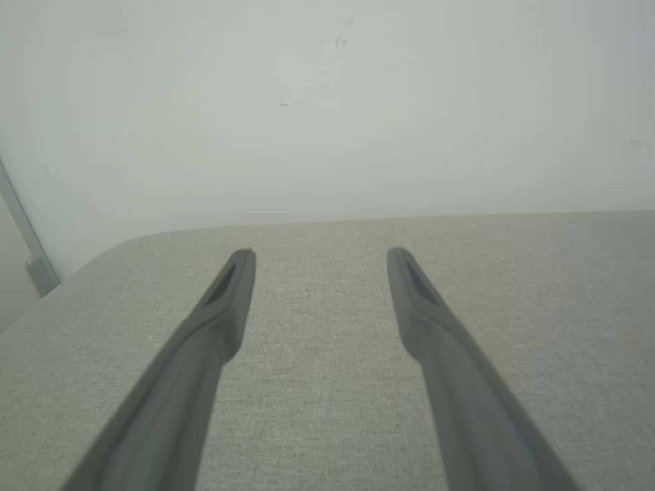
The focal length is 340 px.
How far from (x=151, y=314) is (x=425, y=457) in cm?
28.2

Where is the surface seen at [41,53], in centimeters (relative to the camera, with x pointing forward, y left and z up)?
(57.6, 52.2, 35.1)

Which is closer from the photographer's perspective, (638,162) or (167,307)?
(167,307)

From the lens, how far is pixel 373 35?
21.08 inches

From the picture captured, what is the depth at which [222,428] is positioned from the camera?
8.99 inches

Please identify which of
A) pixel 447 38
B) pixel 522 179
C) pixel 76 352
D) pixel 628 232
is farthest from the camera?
pixel 522 179

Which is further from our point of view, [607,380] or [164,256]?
[164,256]

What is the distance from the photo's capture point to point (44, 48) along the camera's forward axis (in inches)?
22.50

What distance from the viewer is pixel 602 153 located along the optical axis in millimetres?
600

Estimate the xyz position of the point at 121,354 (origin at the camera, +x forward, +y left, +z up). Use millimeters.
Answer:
(294, 181, -97)

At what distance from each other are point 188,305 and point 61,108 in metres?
0.57

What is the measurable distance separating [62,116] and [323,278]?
0.65 m

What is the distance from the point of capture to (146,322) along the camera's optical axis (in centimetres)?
32.8

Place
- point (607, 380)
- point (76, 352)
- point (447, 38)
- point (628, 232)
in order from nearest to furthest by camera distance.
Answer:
point (607, 380), point (76, 352), point (628, 232), point (447, 38)

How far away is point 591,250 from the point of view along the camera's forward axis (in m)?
0.37

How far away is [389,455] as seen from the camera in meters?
0.21

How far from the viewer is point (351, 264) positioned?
0.39 metres

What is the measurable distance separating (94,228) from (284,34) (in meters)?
0.60

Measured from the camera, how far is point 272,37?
547 millimetres

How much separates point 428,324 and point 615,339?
28.6 centimetres

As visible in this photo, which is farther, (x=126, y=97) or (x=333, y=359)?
(x=126, y=97)

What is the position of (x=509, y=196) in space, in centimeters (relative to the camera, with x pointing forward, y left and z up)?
(65.3, -36.6, 9.9)

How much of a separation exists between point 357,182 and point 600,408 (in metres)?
0.52
